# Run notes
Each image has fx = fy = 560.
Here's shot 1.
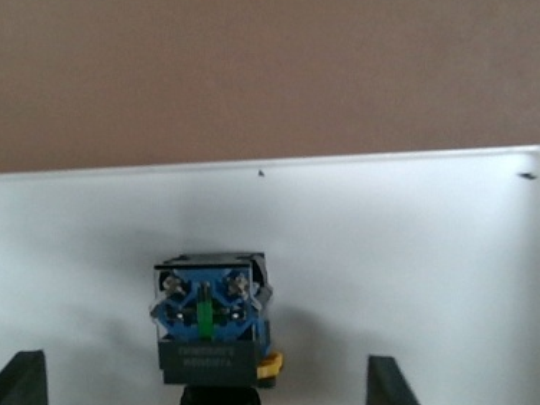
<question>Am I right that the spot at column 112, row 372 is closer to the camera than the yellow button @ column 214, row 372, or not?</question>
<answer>nope</answer>
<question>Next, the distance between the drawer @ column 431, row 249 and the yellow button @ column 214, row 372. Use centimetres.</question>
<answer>around 8.8cm</answer>
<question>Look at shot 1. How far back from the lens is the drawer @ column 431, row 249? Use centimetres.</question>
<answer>around 20.4cm</answer>
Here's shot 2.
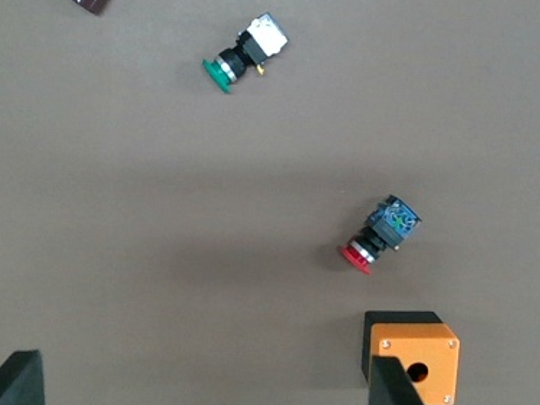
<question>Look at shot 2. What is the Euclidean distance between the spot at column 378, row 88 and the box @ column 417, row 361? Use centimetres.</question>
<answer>around 26.7cm</answer>
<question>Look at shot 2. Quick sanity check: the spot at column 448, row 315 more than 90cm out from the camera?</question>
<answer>nope</answer>
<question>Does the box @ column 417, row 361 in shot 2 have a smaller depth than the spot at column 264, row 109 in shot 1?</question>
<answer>nope</answer>
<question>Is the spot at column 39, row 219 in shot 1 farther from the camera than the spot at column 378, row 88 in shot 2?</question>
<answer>nope</answer>
